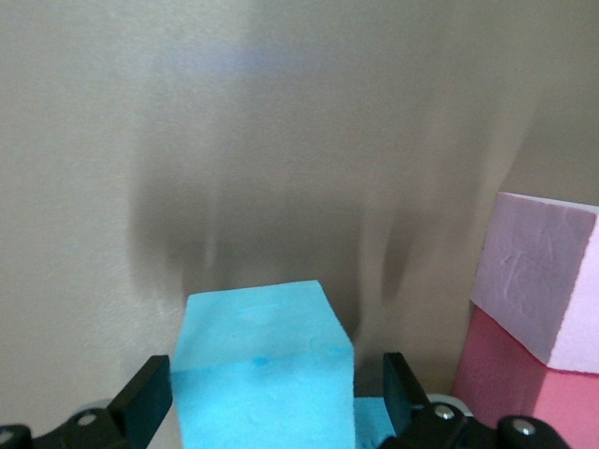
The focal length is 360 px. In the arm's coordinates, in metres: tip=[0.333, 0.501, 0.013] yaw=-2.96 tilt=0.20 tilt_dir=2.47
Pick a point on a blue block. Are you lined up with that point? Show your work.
Blue block: pixel (267, 375)
Spot straight below the gripper: (277, 357)
Error right in the image ≈ -0.006 m
Error up in the image ≈ 0.022 m, ignoring height (the point only appears below the landing spot because of the viewpoint)
Image right, in the arm's axes = (cos(yaw), sin(yaw)) = (cos(-2.96), sin(-2.96)) = (-0.984, -0.181)
Image up, in the arm's axes = (-sin(yaw), cos(yaw)) = (0.181, -0.984)
Move = error right · image right + error up · image up = -0.006 · (-0.984, -0.181) + 0.022 · (0.181, -0.984) = (0.010, -0.021) m
New position = tip + move = (0.333, 0.501) + (0.010, -0.021) = (0.343, 0.480) m
Length of the move = √(0.010² + (-0.021)²) = 0.023 m
Lined up (within 0.02 m)? 0.023 ≥ 0.02, so no
